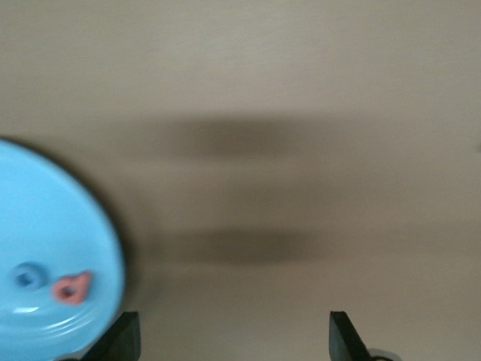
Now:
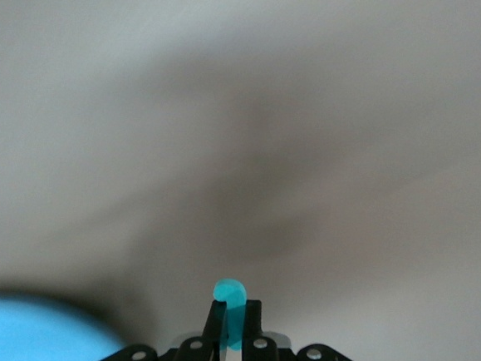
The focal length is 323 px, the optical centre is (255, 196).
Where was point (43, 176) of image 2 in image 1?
[148, 64]
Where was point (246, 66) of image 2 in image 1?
[356, 55]
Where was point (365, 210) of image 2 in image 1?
[390, 221]
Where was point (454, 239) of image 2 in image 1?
[447, 282]
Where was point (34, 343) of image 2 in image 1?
[46, 214]
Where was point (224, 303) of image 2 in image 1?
on the gripper
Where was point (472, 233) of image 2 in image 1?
[463, 283]
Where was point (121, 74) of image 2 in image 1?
[260, 13]
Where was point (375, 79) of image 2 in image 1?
[445, 114]
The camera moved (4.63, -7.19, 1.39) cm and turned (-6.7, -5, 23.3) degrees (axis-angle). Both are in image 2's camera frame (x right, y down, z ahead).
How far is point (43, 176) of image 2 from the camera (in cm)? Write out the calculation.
Same point in image 1: (148, 64)
Lens distortion: small
Without the rotation = (148, 64) rotated by (6.7, 5, -23.3) degrees = (122, 73)
Disparity in y = 73 - 176 = -103 px
Pixels from centre = 73 - 196 = -123 px
Depth = (focal length * move down - pixels from centre * move ahead) / disparity = (323 * (-7.19) - (-123) * 1.39) / (-103) = (-2322.37 - (-170.97)) / (-103) = -2151.4 / (-103) = 20.9 cm
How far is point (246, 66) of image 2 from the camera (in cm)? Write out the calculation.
Same point in image 1: (356, 55)
Lens distortion: small
Without the rotation = (356, 55) rotated by (6.7, 5, -23.3) degrees = (316, -34)
Disparity in y = -34 - 66 = -100 px
Pixels from centre = -34 - 196 = -230 px
Depth = (focal length * move down - pixels from centre * move ahead) / disparity = (323 * (-7.19) - (-230) * 1.39) / (-100) = (-2322.37 - (-319.7)) / (-100) = -2002.67 / (-100) = 20.0 cm
